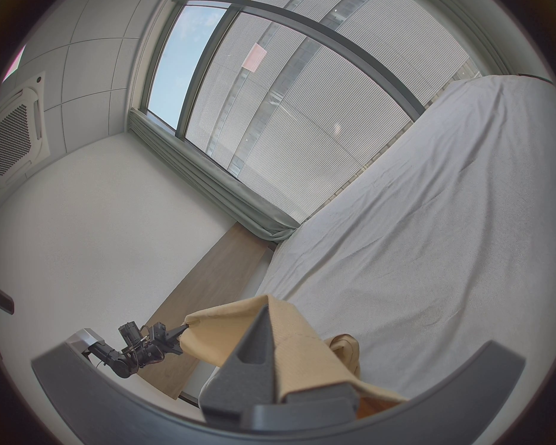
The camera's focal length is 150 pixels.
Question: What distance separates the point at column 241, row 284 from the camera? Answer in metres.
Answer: approximately 1.142 m

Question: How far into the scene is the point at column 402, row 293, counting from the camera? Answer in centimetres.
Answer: approximately 25.4 cm

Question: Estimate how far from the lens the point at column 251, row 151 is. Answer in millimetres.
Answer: approximately 1309 mm

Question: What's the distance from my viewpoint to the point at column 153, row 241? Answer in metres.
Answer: approximately 0.976 m

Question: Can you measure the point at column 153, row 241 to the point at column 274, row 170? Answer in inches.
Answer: approximately 46.0 in

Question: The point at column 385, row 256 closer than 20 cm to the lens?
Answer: no

